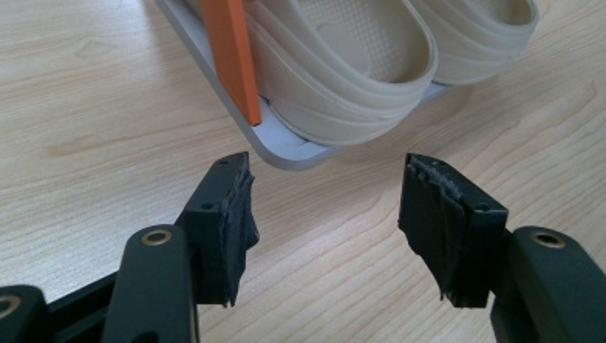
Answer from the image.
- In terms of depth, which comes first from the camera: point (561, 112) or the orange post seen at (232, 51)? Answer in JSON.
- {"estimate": "orange post seen at (232, 51)"}
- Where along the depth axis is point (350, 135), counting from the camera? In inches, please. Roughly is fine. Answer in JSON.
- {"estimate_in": 7}
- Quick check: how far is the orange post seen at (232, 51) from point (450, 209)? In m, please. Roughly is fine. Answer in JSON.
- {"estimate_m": 0.13}
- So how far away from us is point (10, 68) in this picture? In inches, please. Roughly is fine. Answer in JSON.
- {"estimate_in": 7}
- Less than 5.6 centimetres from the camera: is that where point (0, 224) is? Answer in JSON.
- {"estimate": false}
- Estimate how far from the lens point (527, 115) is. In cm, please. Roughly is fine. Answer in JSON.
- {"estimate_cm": 28}
